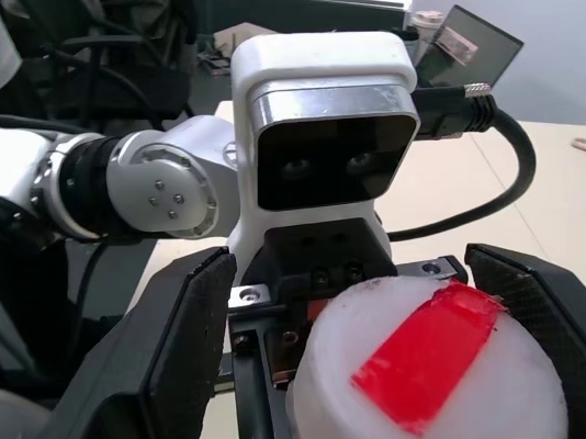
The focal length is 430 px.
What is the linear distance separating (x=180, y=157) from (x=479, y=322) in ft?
0.567

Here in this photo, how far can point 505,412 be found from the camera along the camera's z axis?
64 millimetres

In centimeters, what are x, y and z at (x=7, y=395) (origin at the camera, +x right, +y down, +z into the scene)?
(-25.1, 15.5, 38.3)

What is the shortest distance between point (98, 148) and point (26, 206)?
0.052 m

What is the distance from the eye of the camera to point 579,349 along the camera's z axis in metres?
0.065

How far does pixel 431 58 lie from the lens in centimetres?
107.5

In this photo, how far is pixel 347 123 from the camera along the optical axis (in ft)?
0.334

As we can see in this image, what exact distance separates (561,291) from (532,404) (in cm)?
2.1

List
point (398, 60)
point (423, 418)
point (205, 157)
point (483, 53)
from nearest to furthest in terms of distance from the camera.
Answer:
point (423, 418)
point (398, 60)
point (205, 157)
point (483, 53)

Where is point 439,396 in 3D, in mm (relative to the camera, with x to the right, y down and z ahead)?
(22, 27, 65)

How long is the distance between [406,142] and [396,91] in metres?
0.014

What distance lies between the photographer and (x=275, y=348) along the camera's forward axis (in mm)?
122

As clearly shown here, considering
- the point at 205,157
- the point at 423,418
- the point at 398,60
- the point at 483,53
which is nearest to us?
the point at 423,418

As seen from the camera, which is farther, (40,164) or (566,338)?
(40,164)

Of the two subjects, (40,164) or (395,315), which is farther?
(40,164)

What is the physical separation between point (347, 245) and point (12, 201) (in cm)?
19.4

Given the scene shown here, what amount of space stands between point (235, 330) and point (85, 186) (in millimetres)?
149

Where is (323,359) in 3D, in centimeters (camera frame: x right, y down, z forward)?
(0.5, 2.4, 7.5)

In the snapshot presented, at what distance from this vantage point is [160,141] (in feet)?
0.718

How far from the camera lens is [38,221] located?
0.795 feet

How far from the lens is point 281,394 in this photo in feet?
0.378

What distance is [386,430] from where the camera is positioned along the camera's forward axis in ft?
0.223

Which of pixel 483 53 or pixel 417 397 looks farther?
pixel 483 53
